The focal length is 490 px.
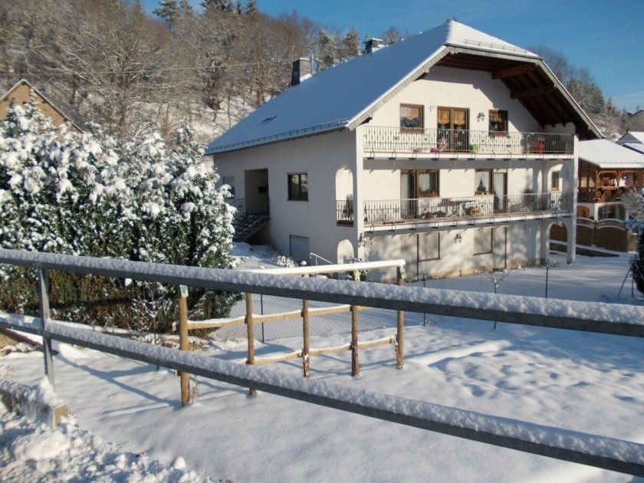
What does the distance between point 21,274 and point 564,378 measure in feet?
24.8

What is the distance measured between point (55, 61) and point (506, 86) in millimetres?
32680

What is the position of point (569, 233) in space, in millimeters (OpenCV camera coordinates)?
(12808, -417, 25234)

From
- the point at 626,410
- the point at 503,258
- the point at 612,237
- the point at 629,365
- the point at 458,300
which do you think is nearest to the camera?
the point at 458,300

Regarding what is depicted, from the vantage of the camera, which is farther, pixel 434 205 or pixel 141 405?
pixel 434 205

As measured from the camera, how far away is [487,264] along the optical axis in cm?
2331

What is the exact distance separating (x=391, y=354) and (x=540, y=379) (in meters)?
2.01

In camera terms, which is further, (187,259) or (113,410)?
(187,259)

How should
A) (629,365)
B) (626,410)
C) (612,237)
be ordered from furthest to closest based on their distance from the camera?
(612,237) > (629,365) > (626,410)

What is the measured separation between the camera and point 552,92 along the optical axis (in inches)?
886

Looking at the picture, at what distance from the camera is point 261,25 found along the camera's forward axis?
193 ft

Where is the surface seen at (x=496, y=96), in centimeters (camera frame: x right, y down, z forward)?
(835, -692, 2331)

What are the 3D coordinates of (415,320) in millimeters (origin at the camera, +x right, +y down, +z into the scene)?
(2395, 2040, 12523)

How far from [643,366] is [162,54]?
1528 inches

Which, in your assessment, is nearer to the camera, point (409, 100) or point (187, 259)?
point (187, 259)

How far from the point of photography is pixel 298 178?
22.0 meters

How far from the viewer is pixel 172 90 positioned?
134 ft

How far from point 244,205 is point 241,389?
22650 mm

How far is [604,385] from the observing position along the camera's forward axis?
17.2ft

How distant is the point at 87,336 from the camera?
235 centimetres

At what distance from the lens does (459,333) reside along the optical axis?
34.1 ft

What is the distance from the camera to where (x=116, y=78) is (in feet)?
108

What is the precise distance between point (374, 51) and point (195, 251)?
744 inches
